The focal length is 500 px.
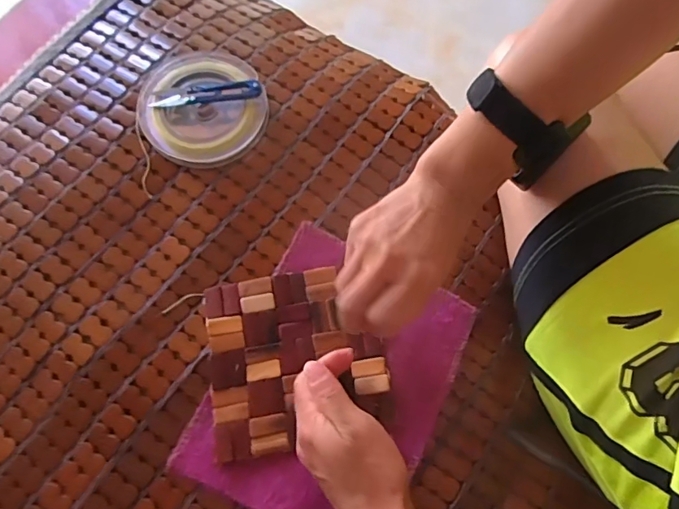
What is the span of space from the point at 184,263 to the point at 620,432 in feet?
1.192

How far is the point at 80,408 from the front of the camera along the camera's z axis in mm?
401

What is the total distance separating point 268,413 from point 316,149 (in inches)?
9.47

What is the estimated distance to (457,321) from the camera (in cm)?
43.0

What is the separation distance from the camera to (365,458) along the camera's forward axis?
30.4 cm

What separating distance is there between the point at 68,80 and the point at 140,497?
1.283 ft

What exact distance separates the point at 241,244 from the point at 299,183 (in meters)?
0.078

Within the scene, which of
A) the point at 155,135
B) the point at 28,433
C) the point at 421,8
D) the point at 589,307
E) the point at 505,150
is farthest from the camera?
the point at 421,8

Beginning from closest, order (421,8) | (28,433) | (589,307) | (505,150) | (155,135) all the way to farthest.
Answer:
(505,150), (589,307), (28,433), (155,135), (421,8)

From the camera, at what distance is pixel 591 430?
0.360 meters

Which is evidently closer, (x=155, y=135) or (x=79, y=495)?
(x=79, y=495)

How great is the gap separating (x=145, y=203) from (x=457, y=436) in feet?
1.104

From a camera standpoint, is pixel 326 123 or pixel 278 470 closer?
pixel 278 470

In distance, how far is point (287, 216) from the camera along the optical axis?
1.492ft

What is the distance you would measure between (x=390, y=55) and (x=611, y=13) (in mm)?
702

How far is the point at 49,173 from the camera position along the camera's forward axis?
461 mm

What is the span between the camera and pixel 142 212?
1.490 ft

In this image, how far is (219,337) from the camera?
41.1 centimetres

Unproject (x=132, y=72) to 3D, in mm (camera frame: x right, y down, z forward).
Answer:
(-205, -181, 503)

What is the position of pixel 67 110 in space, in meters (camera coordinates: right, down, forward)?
(-0.261, -0.139, 0.489)

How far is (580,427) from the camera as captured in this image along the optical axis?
37.0 centimetres

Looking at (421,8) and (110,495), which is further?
(421,8)

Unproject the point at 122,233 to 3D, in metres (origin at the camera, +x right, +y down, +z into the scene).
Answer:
(-0.191, -0.018, 0.448)
